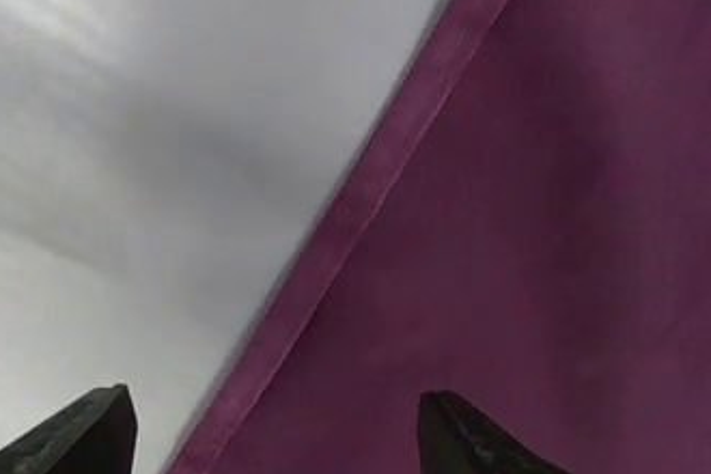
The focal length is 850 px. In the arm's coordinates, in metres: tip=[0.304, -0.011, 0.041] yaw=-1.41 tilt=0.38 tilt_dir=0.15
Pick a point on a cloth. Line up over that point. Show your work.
Cloth: at (660, 207)
Going straight down, the gripper lands at: (277, 318)
Error right in the picture ≈ 0.075 m
Error up in the picture ≈ 0.025 m
Picture right, in the arm's axes = (cos(yaw), sin(yaw)) = (cos(-1.41), sin(-1.41)) = (0.160, -0.987)
Picture up, in the arm's axes = (-sin(yaw), cos(yaw)) = (0.987, 0.160)
Move = error right * picture right + error up * picture up = 0.075 * (0.160, -0.987) + 0.025 * (0.987, 0.160) = (0.037, -0.070) m
New position = tip + move = (0.304, -0.011) + (0.037, -0.070) = (0.341, -0.081) m
Distance to move = sqrt(0.037^2 + (-0.070)^2) = 0.079 m
Already lined up (within 0.02 m)? 0.079 >= 0.02, so no
